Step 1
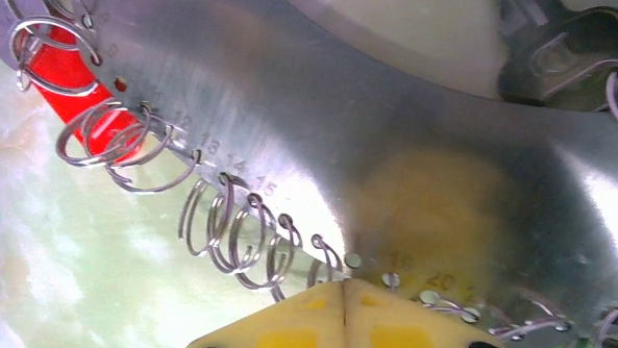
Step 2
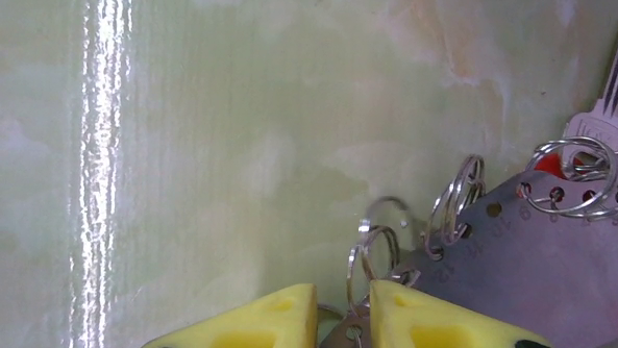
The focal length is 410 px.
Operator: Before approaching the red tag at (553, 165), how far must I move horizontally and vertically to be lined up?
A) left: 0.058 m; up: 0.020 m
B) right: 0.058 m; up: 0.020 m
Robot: B)
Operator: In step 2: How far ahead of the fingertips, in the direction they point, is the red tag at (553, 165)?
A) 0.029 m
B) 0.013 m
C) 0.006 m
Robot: A)
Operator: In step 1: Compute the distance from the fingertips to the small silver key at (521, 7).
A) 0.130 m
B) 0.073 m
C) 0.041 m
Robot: B)
